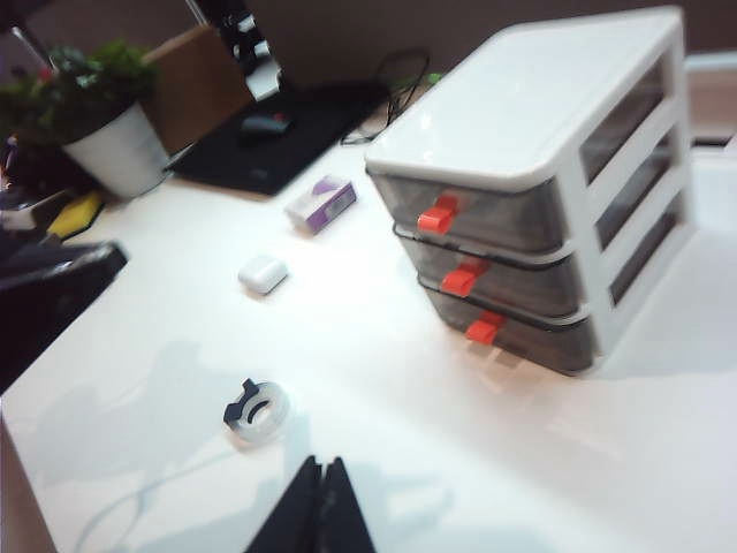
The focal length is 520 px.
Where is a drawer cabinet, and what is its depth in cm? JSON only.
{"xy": [542, 184], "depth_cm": 25.1}
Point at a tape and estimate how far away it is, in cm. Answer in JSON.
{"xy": [257, 411], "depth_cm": 42.6}
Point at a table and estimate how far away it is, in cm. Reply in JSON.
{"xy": [380, 380], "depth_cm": 40.2}
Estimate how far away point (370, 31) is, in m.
0.782
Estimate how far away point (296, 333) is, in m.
0.487
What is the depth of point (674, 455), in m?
0.277
